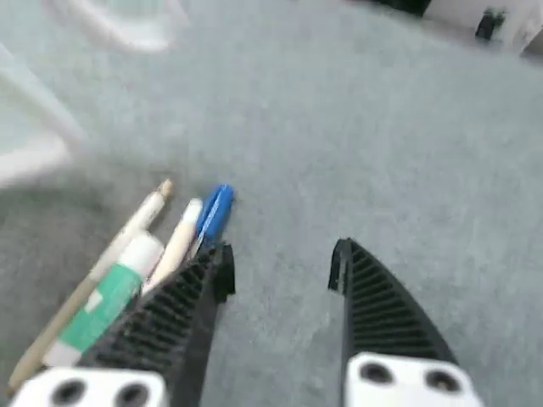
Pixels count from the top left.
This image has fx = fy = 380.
The z-distance from the camera to the point at 120,388 is 71 mm.
The distance from the camera to the point at 304,296 comes out to 231 mm.
The distance between the lens and the point at 200,161 is 272 mm.
